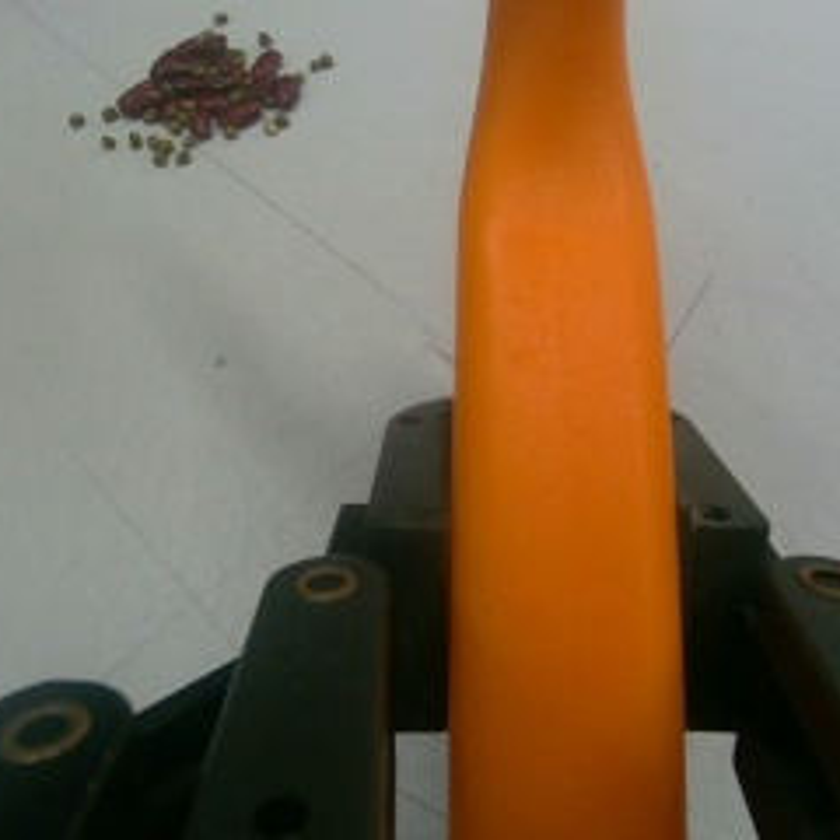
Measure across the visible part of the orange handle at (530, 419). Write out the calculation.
Actual size ~ 2.1 cm
Endpoints: (456, 419), (666, 419)
Size in the image = 666 - 456 = 210 px
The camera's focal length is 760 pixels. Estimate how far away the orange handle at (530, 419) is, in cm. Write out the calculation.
Distance = focal length * actual size / size in the image = 760 * 2.1 / 210 = 7.6 cm
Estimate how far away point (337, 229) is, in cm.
23.3
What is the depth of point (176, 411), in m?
0.205
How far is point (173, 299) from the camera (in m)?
0.224
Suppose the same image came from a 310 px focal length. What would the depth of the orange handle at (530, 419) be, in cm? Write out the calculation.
Distance = focal length * actual size / size in the image = 310 * 2.1 / 210 = 3.1 cm
